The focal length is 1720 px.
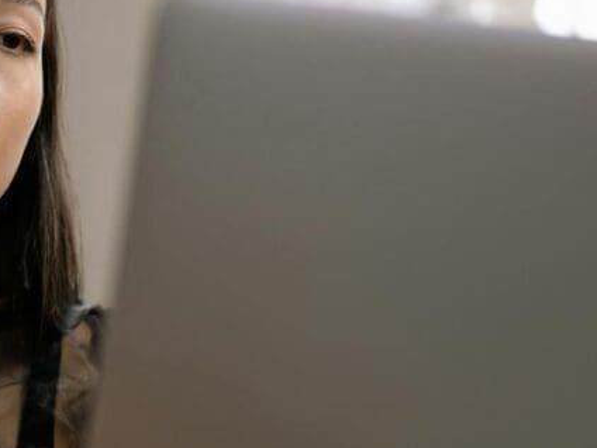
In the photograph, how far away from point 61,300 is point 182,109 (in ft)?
3.06

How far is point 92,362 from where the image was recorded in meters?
1.61

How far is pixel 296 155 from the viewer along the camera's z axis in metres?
0.73

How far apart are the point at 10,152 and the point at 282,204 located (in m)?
0.82

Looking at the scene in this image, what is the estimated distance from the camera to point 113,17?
3727mm

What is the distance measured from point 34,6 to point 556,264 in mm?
863

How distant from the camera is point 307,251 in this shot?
2.40 ft

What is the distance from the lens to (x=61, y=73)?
66.9 inches

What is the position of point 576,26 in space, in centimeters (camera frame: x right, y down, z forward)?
(51, -37, 323)

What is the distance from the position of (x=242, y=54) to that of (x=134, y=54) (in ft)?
9.76

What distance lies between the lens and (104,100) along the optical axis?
146 inches

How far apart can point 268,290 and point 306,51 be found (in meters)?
0.10

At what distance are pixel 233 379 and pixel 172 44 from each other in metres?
0.14

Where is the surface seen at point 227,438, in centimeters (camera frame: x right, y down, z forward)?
(-3, 9, 73)

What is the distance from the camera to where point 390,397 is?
76 cm

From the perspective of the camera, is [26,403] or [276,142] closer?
[276,142]

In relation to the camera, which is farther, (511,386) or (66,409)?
(66,409)

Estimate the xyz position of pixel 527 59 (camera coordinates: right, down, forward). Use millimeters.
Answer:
(101, -72, 768)

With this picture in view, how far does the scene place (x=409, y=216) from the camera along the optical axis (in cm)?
75

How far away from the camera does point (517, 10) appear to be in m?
3.30
